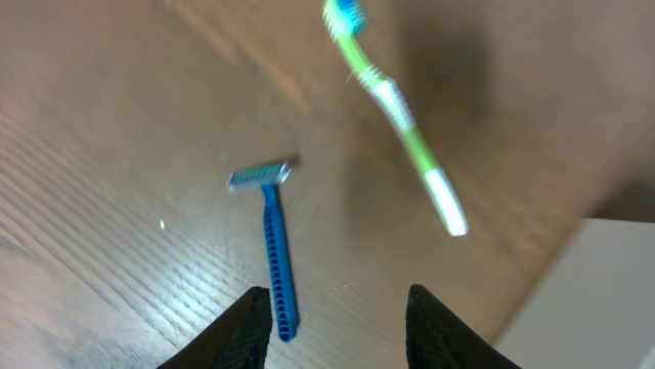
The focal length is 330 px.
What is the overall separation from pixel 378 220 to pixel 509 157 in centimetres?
10.4

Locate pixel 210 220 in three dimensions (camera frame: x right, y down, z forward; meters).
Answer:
(-0.079, 0.023, 0.218)

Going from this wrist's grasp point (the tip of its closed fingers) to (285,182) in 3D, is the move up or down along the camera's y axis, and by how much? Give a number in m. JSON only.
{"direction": "up", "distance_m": 0.035}

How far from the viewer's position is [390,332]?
22.6 cm

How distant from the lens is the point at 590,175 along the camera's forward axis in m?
0.239

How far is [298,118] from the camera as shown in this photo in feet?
0.735

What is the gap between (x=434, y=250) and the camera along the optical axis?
229mm

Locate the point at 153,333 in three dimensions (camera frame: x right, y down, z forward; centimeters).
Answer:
(-11.5, 9.7, 21.5)

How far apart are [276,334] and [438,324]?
17.6 cm

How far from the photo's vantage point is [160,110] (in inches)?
8.57

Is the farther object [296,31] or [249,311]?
[296,31]

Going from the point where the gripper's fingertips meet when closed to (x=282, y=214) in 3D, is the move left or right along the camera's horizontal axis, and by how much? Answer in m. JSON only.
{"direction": "left", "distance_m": 0.030}

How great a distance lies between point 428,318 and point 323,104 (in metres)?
0.177

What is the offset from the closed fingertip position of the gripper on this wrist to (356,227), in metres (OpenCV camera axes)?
(0.019, -0.006, 0.130)

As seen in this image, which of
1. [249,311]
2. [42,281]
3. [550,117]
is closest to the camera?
[249,311]

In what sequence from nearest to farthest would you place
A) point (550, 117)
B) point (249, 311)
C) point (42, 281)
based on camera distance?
point (249, 311) < point (42, 281) < point (550, 117)

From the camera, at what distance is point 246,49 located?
222 millimetres

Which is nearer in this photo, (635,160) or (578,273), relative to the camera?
(578,273)

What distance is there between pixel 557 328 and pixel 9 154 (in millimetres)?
361

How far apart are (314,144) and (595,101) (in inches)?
8.15

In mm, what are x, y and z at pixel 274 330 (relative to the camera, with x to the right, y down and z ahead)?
(-37, 96, 220)

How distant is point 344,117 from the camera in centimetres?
22.6

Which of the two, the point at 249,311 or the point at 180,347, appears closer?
the point at 249,311

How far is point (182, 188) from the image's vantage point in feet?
0.714

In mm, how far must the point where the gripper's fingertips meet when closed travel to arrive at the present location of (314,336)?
144

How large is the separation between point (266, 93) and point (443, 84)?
0.403 feet

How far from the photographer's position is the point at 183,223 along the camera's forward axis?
0.713ft
